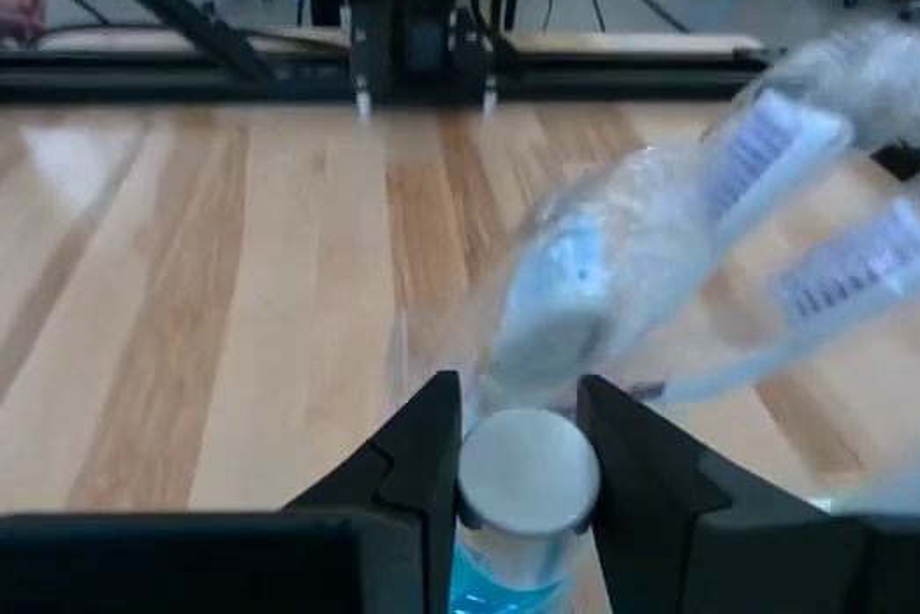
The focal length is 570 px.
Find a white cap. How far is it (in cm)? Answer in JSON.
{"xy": [528, 474], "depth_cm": 8.4}
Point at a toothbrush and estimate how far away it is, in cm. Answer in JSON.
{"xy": [864, 271], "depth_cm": 9.5}
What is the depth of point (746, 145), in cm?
10.6
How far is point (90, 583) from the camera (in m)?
0.036
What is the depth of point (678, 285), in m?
0.118
